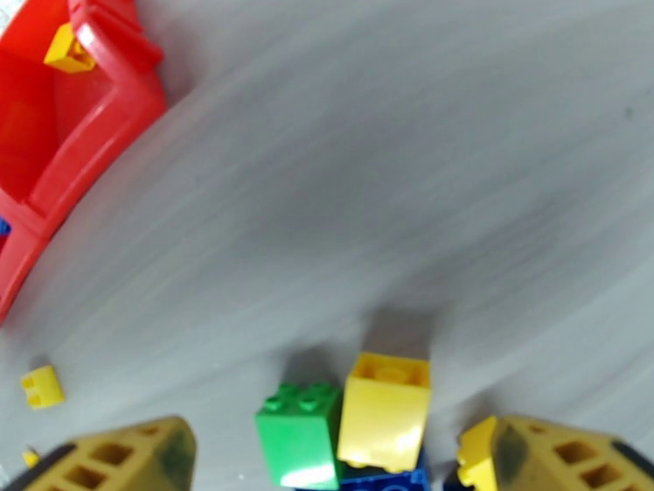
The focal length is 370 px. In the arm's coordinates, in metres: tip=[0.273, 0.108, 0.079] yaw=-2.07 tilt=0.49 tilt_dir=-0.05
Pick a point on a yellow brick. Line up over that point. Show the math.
Yellow brick: pixel (387, 388)
Going straight down, the gripper lands at: (377, 390)
Gap right in the image ≈ 0.004 m
Gap up in the image ≈ 0.001 m
Image right, in the arm's axes = (cos(yaw), sin(yaw)) = (cos(-2.07), sin(-2.07)) = (-0.479, -0.878)
Image up, in the arm's axes = (-sin(yaw), cos(yaw)) = (0.878, -0.479)
Move = gap right × image right + gap up × image up = 0.004 × (-0.479, -0.878) + 0.001 × (0.878, -0.479) = (-0.001, -0.004) m
Target = tip + move = (0.273, 0.108) + (-0.001, -0.004) = (0.272, 0.104) m
Distance to move = √((-0.001)² + (-0.004)²) = 0.004 m
Lined up to begin with (within 0.02 m)? 0.004 < 0.02, so yes
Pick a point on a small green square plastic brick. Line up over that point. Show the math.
Small green square plastic brick: pixel (297, 421)
Going straight down, the gripper lands at: (377, 390)
Gap right in the image ≈ -0.032 m
Gap up in the image ≈ -0.018 m
Image right, in the arm's axes = (cos(yaw), sin(yaw)) = (cos(-2.07), sin(-2.07)) = (-0.479, -0.878)
Image up, in the arm's axes = (-sin(yaw), cos(yaw)) = (0.878, -0.479)
Move = gap right × image right + gap up × image up = -0.032 × (-0.479, -0.878) + (-0.018) × (0.878, -0.479) = (0.000, 0.037) m
Target = tip + move = (0.273, 0.108) + (0.000, 0.037) = (0.273, 0.145) m
Distance to move = √(0.000² + 0.037²) = 0.037 m
Lined up to begin with (within 0.02 m)? 0.037 ≥ 0.02, so no
